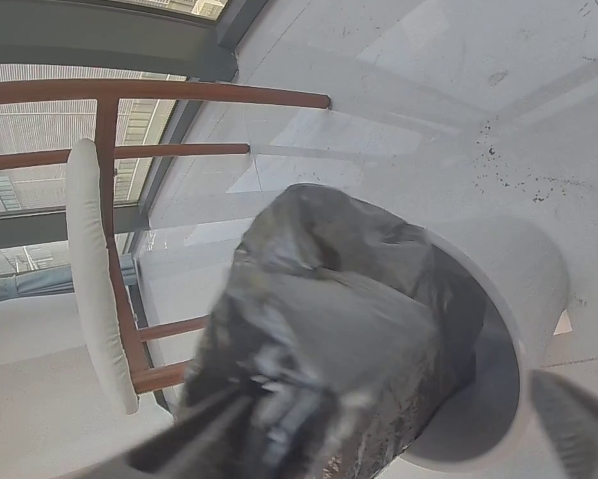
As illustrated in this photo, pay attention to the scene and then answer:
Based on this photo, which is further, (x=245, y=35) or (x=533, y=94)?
(x=245, y=35)

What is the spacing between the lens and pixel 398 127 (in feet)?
1.62

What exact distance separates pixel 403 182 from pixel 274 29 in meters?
0.54

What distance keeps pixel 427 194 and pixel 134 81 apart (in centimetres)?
45.3

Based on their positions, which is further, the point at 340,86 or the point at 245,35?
the point at 245,35

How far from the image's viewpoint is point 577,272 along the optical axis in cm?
30.3

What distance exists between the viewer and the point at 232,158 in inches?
38.78

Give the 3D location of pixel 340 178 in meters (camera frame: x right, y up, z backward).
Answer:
(0.076, 0.117, -0.624)

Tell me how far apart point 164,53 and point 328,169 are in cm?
56.9

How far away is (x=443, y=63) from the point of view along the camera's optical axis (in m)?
0.41

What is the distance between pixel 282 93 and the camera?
561mm

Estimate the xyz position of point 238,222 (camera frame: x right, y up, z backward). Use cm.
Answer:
(-17.9, 4.9, -100.6)

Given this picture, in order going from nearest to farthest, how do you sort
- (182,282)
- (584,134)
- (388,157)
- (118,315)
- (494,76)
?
(584,134) → (494,76) → (118,315) → (388,157) → (182,282)

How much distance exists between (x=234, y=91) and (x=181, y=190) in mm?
982

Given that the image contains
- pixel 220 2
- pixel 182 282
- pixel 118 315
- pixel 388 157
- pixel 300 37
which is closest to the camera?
pixel 118 315

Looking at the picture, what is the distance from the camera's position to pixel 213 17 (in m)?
0.88

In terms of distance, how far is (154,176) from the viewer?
5.343ft

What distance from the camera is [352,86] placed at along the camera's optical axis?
566mm

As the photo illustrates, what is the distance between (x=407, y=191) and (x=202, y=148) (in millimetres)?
551

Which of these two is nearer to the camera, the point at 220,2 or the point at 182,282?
the point at 220,2

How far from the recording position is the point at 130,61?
2.563 feet

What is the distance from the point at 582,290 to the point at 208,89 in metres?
0.59

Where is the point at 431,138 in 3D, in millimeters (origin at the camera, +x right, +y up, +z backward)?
(191, 151, -449)
